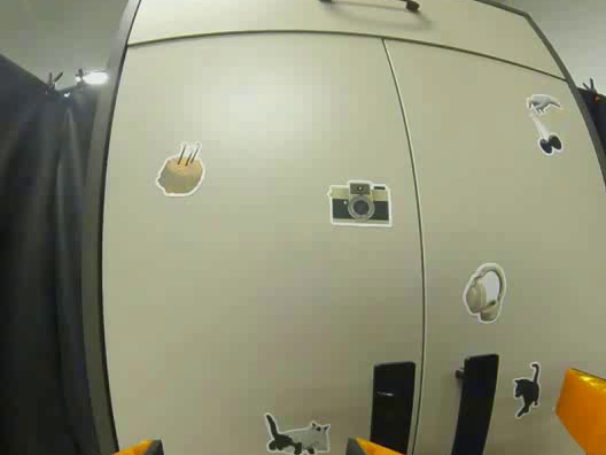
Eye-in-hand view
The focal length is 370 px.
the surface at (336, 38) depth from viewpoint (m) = 0.318
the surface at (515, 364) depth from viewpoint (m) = 0.272
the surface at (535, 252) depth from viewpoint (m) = 0.297
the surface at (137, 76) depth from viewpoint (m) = 0.284
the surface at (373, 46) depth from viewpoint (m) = 0.321
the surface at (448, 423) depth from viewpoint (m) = 0.254
